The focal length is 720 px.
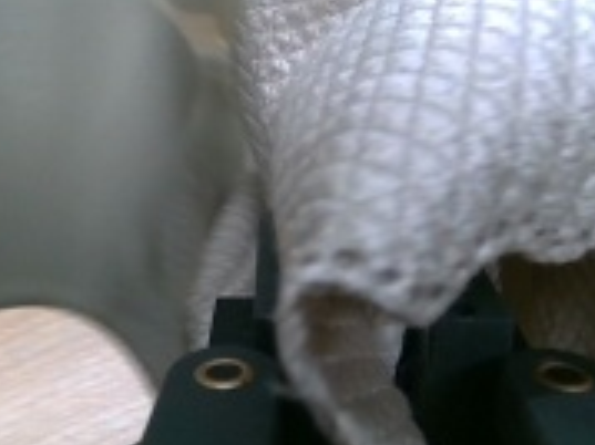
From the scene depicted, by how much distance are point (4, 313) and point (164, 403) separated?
10.2 cm

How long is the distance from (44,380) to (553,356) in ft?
0.36

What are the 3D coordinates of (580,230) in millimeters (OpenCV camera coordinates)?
(29, 1, 74)

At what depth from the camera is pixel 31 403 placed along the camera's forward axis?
0.483 feet

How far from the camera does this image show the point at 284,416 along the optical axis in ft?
0.24

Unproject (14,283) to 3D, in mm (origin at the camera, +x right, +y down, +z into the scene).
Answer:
(-64, 14, 161)

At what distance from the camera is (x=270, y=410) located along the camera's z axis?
69mm

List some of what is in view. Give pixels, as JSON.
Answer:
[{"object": "white textured cloth", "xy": [506, 71]}]

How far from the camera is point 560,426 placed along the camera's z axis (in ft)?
0.22

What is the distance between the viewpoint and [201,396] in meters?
0.07

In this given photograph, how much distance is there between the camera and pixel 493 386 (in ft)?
0.25

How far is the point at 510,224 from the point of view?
0.237 feet

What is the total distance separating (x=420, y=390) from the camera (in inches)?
3.03
